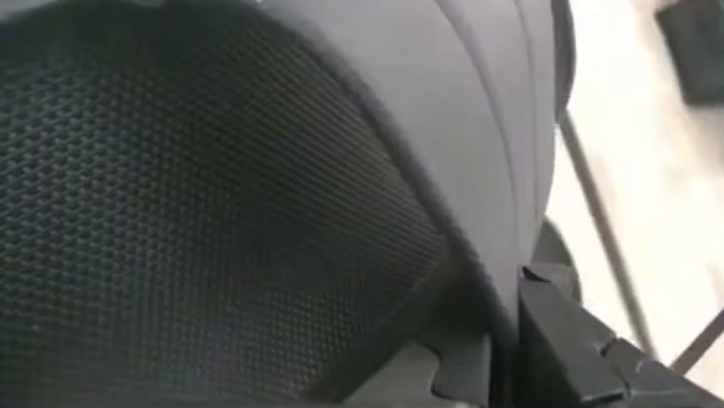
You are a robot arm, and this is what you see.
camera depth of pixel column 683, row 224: 2.122 metres.
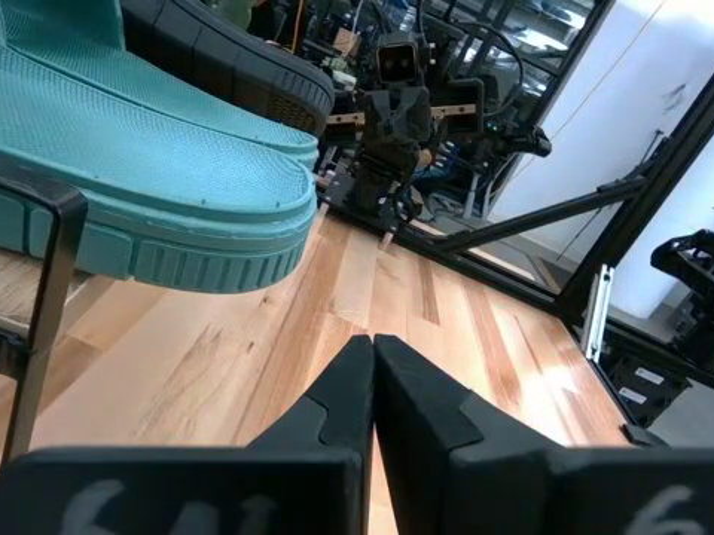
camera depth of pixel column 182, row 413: 0.288 metres.
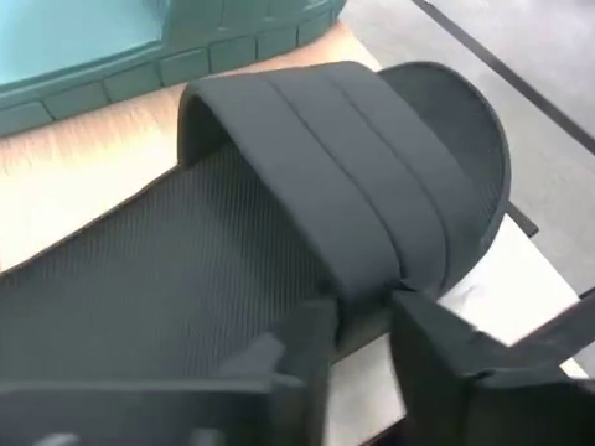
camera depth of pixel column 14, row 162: 0.179 metres.
